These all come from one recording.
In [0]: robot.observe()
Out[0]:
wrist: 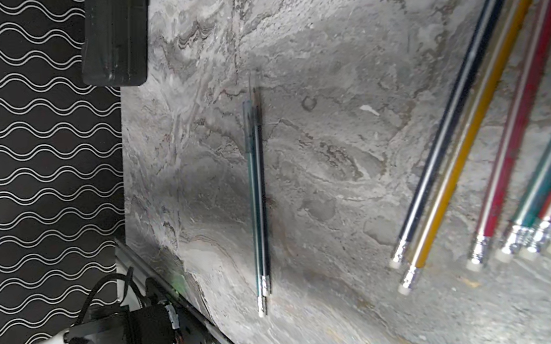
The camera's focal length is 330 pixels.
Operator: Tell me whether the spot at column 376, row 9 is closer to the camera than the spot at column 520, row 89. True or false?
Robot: false
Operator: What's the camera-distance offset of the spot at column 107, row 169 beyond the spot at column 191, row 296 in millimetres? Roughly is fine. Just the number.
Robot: 224
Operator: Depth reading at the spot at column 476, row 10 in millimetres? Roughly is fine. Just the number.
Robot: 205
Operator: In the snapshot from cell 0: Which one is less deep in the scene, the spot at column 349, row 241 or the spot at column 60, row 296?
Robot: spot at column 349, row 241
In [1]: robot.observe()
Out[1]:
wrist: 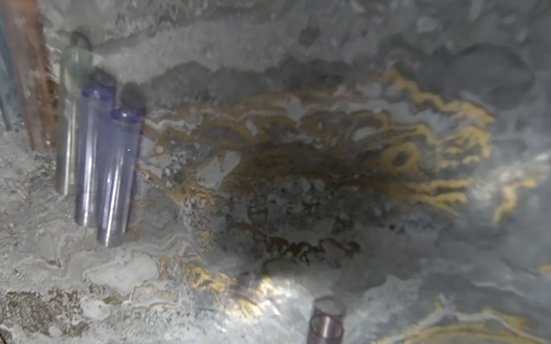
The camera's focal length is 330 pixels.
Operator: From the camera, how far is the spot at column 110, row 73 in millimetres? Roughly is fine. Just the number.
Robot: 100
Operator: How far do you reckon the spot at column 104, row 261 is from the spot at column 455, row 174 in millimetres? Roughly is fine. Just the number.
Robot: 121
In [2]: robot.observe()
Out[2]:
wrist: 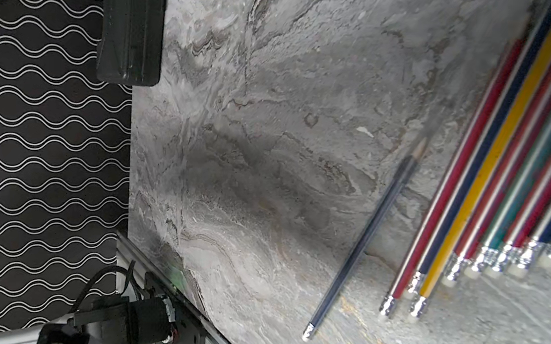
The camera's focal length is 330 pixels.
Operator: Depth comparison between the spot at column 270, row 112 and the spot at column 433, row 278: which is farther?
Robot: spot at column 270, row 112
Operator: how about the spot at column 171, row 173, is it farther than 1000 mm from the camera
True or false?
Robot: false
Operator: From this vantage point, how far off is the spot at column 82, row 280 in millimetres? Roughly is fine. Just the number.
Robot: 661
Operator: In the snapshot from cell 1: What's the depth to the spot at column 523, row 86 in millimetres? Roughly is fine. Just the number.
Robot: 86
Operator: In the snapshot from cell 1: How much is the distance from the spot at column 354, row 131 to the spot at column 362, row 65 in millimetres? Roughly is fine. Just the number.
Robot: 14
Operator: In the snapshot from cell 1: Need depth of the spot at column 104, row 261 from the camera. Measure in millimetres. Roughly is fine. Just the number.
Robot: 124
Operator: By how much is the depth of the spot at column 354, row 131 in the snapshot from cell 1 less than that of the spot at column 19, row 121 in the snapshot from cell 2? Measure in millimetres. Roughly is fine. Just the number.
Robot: 458
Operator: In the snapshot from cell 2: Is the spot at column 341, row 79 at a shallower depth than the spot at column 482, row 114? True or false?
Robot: false
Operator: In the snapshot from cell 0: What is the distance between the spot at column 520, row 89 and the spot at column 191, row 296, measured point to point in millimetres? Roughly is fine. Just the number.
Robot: 384
